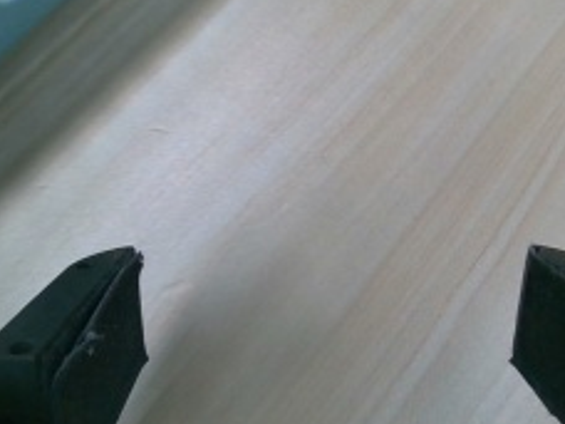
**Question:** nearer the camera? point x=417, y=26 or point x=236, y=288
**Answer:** point x=236, y=288

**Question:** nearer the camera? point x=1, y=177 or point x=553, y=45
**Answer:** point x=1, y=177

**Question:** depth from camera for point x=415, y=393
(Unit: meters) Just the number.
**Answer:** 0.143

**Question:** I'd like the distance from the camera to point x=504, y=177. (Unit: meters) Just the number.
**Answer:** 0.161

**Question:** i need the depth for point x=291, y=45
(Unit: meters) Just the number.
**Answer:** 0.161

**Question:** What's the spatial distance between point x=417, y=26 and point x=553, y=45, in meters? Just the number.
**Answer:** 0.045

